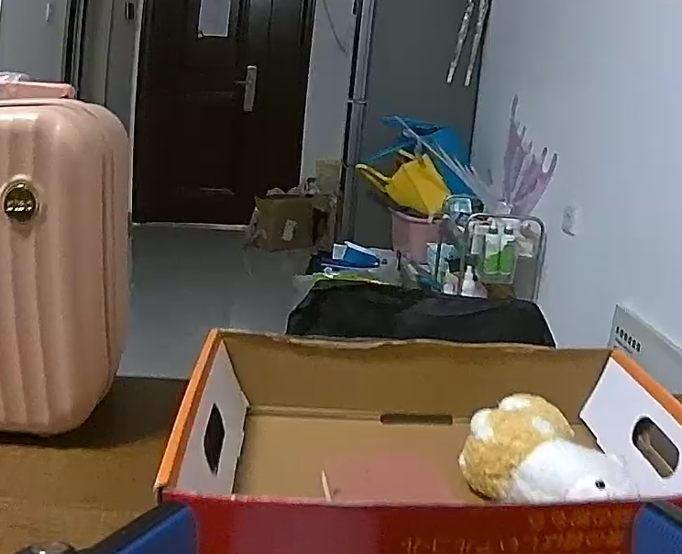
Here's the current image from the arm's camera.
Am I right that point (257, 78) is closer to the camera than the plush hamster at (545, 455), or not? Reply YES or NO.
NO
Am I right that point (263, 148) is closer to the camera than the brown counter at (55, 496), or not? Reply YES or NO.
NO
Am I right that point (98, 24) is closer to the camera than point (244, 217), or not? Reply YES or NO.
YES
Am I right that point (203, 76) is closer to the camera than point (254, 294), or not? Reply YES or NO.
NO
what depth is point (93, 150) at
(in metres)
0.43 m
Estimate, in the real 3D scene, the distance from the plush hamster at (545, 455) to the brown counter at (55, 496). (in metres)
0.31 m
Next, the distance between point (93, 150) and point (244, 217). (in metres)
4.44 m
